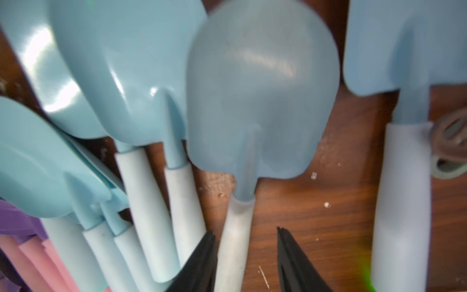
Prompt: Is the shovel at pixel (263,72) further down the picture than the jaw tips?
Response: No.

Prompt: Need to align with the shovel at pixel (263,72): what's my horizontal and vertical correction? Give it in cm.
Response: Move 1.2 cm to the right and 8.2 cm up.

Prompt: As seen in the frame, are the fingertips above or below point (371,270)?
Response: The fingertips appear above point (371,270) in the frame.

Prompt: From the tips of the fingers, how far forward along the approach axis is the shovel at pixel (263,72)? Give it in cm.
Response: 2.1 cm ahead.

